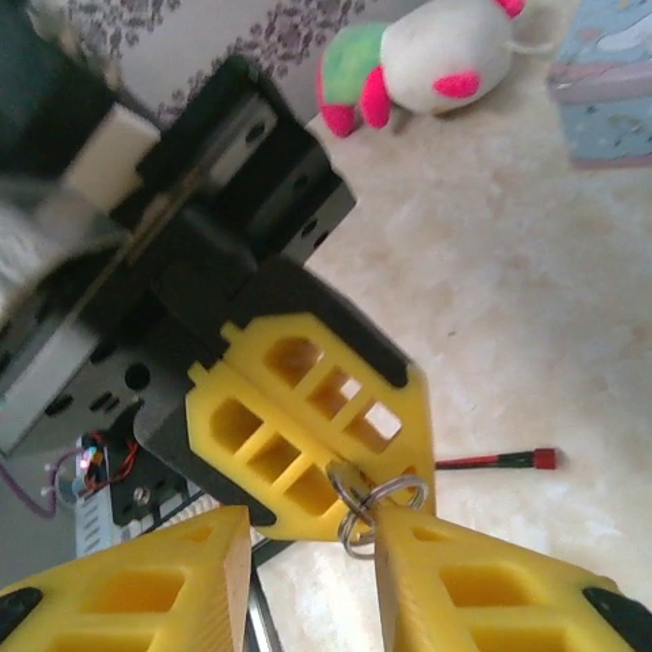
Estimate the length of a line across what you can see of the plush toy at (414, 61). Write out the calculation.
Real span ≈ 18.7 cm
Edges: (317, 84), (513, 39)
Span in pixels = √((513 - 317)² + (84 - 39)²) = 201 px
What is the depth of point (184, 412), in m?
0.113
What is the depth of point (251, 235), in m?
0.140
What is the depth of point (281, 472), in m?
0.118
